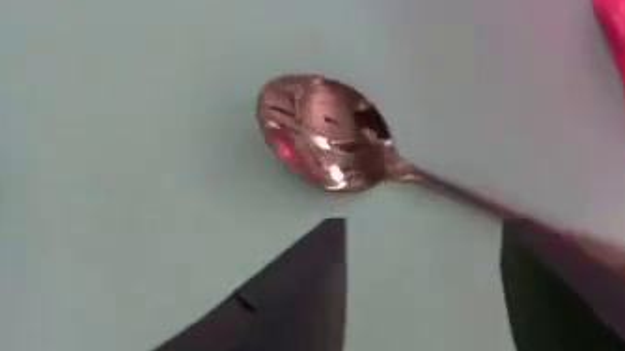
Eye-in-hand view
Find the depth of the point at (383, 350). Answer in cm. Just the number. 21.4
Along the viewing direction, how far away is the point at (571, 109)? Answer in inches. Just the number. 9.3
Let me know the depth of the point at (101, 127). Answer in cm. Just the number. 22.8
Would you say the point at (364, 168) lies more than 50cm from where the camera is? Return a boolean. false
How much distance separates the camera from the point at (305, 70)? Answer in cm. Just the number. 23.6
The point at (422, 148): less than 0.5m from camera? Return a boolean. true
